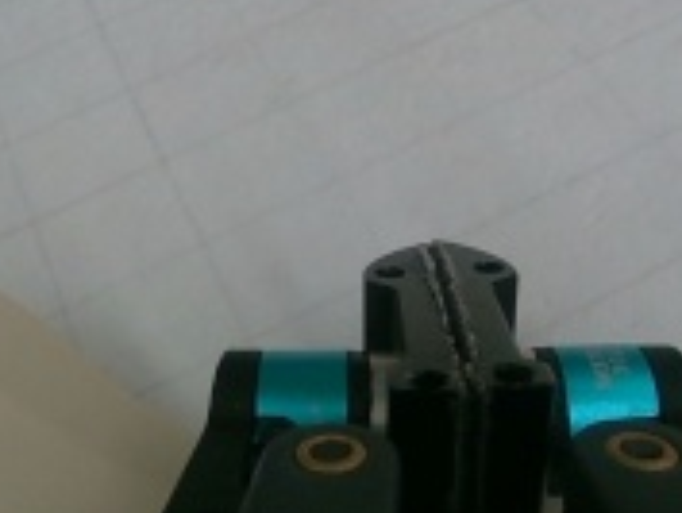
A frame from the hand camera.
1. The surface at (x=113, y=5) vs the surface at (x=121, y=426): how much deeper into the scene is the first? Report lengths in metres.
approximately 0.069 meters
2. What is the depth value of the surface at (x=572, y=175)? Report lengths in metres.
approximately 0.131 meters
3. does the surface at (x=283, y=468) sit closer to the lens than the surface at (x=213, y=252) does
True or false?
true
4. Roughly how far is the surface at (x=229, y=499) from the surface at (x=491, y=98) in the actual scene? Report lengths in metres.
approximately 0.092 meters
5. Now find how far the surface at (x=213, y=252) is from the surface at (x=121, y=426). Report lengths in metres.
approximately 0.040 meters
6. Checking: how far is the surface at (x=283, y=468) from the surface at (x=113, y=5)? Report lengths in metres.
approximately 0.129 meters
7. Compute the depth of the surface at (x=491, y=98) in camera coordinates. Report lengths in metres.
approximately 0.142 meters
